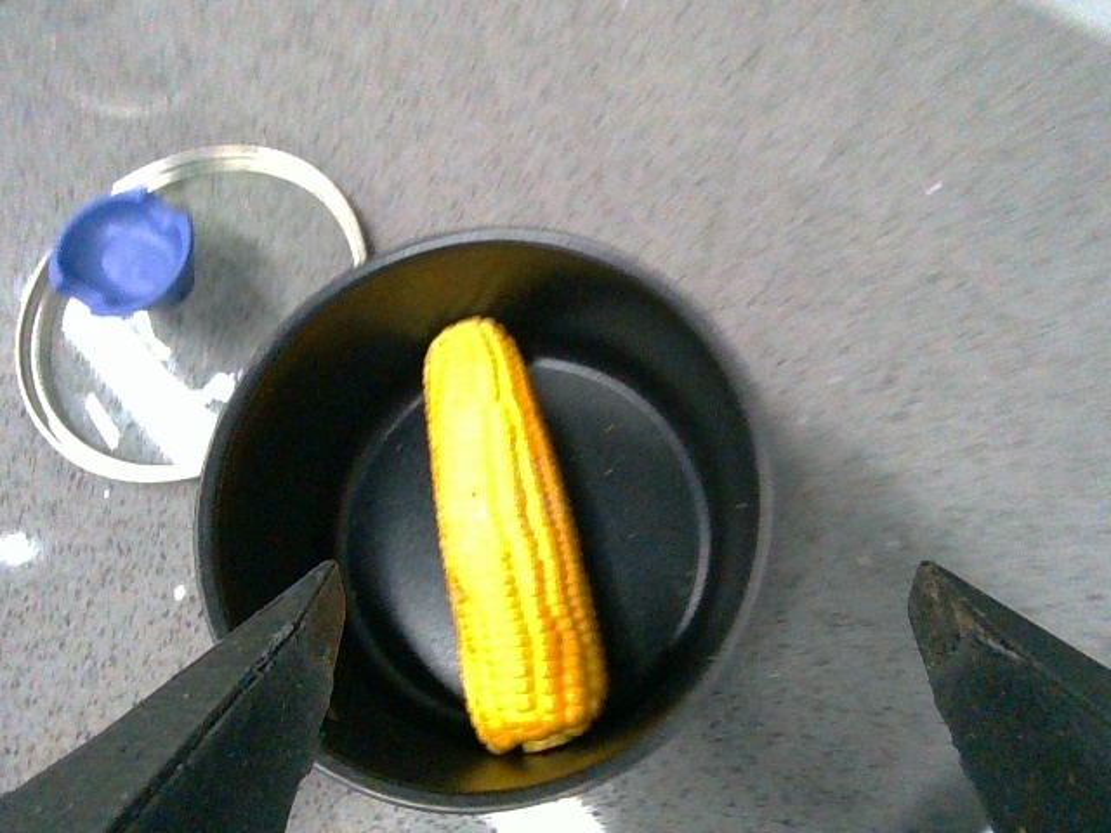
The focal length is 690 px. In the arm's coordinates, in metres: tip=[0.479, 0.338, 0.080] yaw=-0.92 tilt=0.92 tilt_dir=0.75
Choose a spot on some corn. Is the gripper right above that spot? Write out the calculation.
Corn: at (523, 608)
Spot straight below the gripper: (631, 656)
Error right in the image ≈ -0.033 m
Error up in the image ≈ 0.011 m
Image right, in the arm's axes = (cos(yaw), sin(yaw)) = (cos(-0.92), sin(-0.92)) = (0.606, -0.796)
Image up, in the arm's axes = (-sin(yaw), cos(yaw)) = (0.796, 0.606)
Move = error right * image right + error up * image up = -0.033 * (0.606, -0.796) + 0.011 * (0.796, 0.606) = (-0.011, 0.033) m
Goal = tip + move = (0.479, 0.338) + (-0.011, 0.033) = (0.468, 0.371) m
Length of the move = sqrt((-0.011)^2 + 0.033^2) = 0.035 m
Lined up (within 0.02 m)? 0.035 >= 0.02, so no
